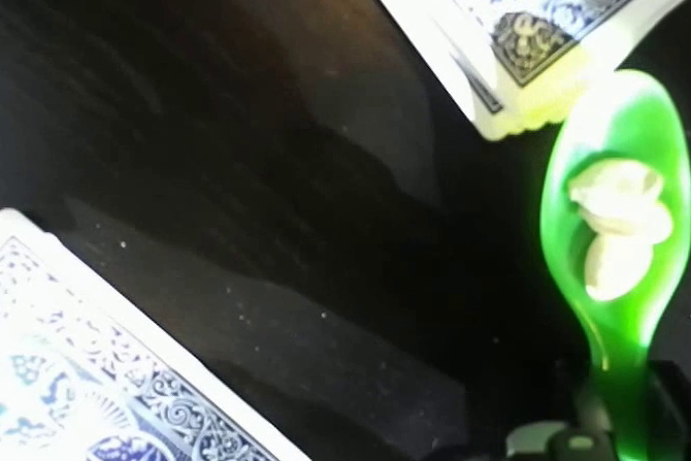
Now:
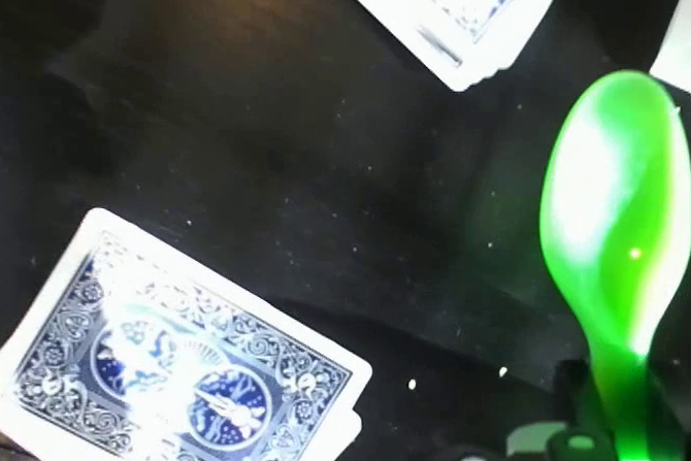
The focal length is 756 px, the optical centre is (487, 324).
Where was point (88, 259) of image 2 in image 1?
out of view
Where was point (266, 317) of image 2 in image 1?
[195, 380]
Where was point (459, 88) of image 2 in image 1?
[494, 138]
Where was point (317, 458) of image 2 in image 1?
out of view
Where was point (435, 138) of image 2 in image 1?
[452, 195]
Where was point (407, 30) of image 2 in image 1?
[440, 54]
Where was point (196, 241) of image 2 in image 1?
[126, 270]
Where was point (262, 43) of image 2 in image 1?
[255, 39]
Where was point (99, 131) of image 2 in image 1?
[32, 112]
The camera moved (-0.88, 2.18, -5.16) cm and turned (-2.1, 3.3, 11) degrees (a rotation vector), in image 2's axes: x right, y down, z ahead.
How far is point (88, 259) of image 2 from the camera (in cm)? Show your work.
In image 1: out of view, so can't triangulate
Estimated depth ≈ 21.1 cm
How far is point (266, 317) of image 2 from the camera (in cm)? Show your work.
In image 1: (195, 380)
Lens distortion: small
Without the rotation = (195, 380) rotated by (2.1, -3.3, -11) degrees = (159, 413)
Parallax in x = 159 − 266 = -107 px
Pixels from centre = 159 − 487 = -328 px
Depth = (focal length × move right − pixels from centre × move ahead) ÷ parallax = (756 × (-0.88) − (-328) × (-5.16)) ÷ (-107) = (-665.28 − 1692.48) ÷ (-107) = -2357.76 ÷ (-107) = 22.0 cm
